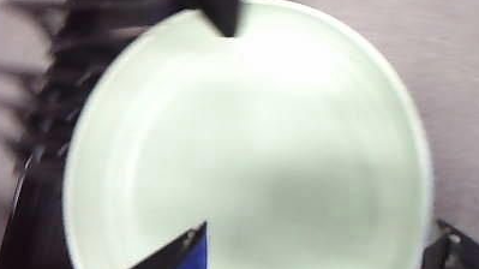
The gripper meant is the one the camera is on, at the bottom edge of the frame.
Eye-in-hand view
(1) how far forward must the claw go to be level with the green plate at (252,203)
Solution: Roughly 16.6 centimetres
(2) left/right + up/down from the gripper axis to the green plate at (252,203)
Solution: Left: 3.9 centimetres; down: 7.4 centimetres
